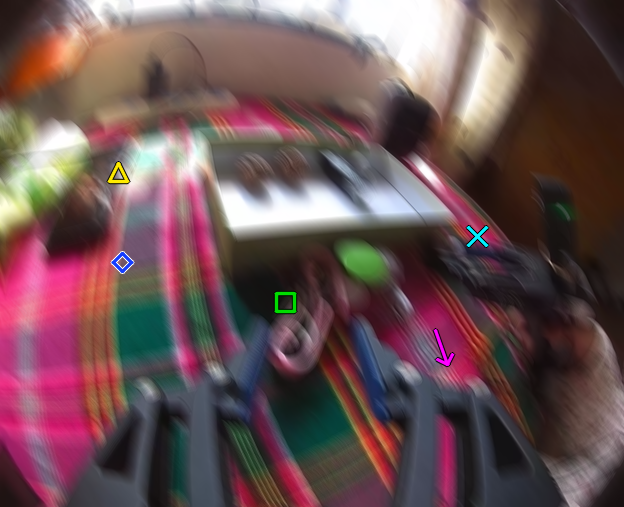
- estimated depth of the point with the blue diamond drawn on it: 13cm
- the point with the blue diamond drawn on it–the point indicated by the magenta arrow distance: 25cm
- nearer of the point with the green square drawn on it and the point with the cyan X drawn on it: the point with the green square drawn on it
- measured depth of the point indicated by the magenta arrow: 15cm
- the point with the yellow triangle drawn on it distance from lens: 16cm
